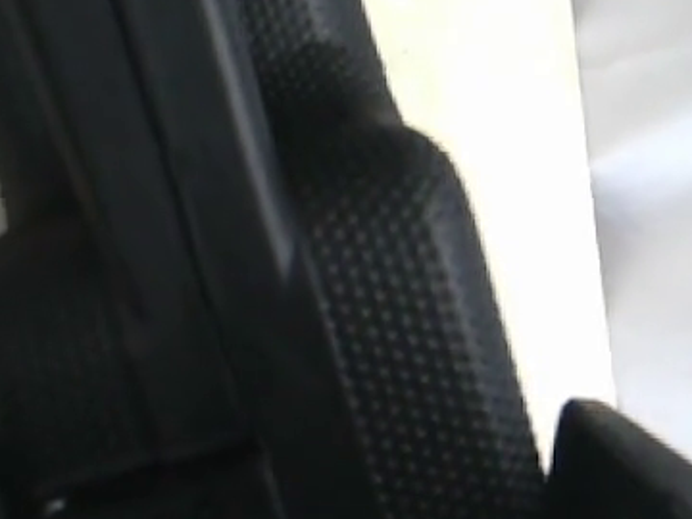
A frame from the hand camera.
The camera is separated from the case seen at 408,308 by 9.9 cm.
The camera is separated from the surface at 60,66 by 9.4 cm.
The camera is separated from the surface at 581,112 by 54.7 cm.
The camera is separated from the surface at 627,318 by 52.0 cm.
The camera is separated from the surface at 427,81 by 43.6 cm.
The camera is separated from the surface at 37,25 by 9.4 cm.
